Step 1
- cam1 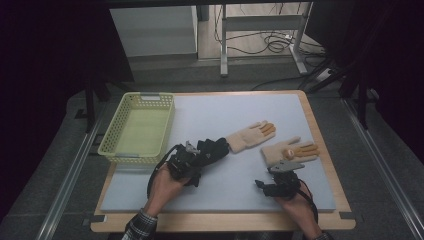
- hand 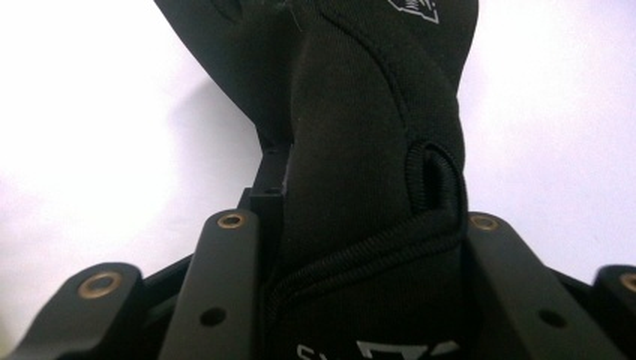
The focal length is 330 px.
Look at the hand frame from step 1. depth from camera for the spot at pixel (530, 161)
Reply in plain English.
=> The camera depth at the spot at pixel (530, 161) is 144 mm.
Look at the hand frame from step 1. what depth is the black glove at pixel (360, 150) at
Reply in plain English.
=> The black glove at pixel (360, 150) appears at a camera distance of 73 mm.
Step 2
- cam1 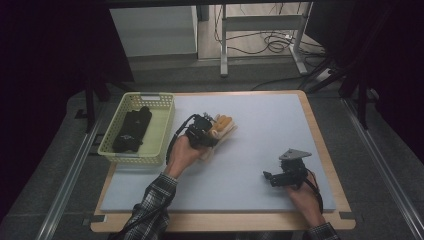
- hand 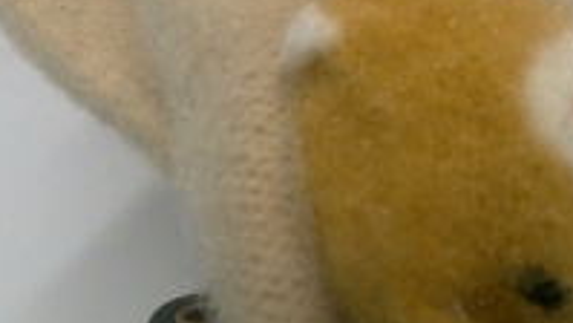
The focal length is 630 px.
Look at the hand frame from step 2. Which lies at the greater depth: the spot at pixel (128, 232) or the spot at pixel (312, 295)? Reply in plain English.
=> Of the spot at pixel (128, 232) and the spot at pixel (312, 295), the more remote from the camera is the spot at pixel (128, 232).
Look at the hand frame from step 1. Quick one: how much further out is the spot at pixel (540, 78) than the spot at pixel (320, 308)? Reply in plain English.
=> The spot at pixel (540, 78) sits deeper in the scene than the spot at pixel (320, 308), by 83 mm.
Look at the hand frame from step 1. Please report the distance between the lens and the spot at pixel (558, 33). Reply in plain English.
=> From where the picture was taken, the spot at pixel (558, 33) is about 160 mm away.
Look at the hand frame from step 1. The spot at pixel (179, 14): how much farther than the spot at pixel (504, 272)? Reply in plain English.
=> The difference in camera distance, the spot at pixel (179, 14) minus the spot at pixel (504, 272), is 43 mm.
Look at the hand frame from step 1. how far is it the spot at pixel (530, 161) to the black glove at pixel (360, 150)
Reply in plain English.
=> Between the spot at pixel (530, 161) and the black glove at pixel (360, 150), the distance is 111 mm.
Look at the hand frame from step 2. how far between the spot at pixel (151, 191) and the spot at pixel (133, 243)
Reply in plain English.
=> The vector from the spot at pixel (151, 191) to the spot at pixel (133, 243) has a length of 14 mm.
